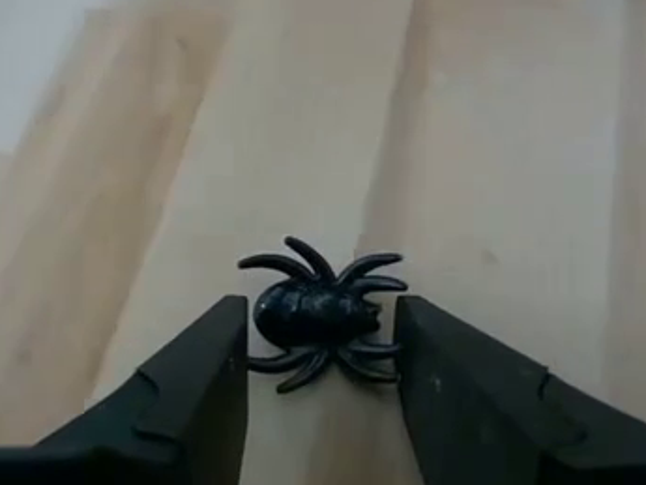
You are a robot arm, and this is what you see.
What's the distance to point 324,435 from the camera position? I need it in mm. 109 mm.
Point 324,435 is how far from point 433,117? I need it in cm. 7.0 cm.
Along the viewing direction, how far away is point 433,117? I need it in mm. 132 mm.
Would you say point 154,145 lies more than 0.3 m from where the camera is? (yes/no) No.
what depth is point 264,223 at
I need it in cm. 12.6 cm.
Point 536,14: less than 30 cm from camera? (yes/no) Yes.
